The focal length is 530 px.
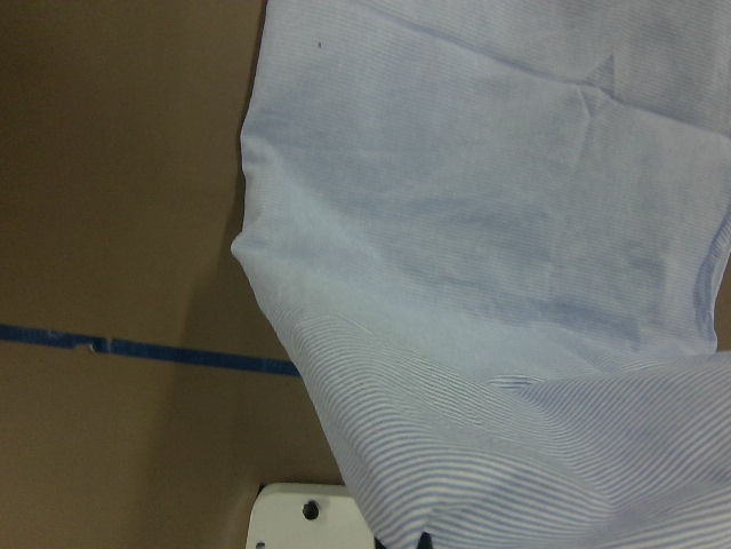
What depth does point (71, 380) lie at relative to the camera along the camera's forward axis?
30.8 cm

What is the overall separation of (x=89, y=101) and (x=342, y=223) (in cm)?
15.8

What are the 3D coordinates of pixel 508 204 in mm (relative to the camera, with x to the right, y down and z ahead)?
(94, -49, 352)

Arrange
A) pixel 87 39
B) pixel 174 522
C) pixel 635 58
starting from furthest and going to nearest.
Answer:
pixel 635 58, pixel 174 522, pixel 87 39

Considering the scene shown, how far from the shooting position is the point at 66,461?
0.314 m

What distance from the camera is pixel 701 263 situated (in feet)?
1.269

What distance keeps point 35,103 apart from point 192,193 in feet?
0.314

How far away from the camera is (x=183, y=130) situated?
30.7 centimetres

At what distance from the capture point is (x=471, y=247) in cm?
34.8

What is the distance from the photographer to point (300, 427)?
13.20 inches

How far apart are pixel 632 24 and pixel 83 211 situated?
0.366m

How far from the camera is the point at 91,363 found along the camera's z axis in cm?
30.8

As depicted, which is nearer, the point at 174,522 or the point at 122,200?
the point at 122,200

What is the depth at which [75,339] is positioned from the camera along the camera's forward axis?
0.309 m

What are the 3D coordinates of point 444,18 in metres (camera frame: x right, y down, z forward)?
(0.048, -0.158, 0.324)

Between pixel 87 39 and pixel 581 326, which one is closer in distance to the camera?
pixel 87 39

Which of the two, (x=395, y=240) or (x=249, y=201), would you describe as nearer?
(x=249, y=201)

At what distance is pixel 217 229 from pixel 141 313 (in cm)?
6.8

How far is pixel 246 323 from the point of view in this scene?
1.067ft

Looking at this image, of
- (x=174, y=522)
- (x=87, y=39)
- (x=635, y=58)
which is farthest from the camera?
(x=635, y=58)

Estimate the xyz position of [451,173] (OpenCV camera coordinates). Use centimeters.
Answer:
(5.5, -6.7, 34.3)

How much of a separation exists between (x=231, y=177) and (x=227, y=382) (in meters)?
0.123

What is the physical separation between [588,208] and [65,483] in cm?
37.4
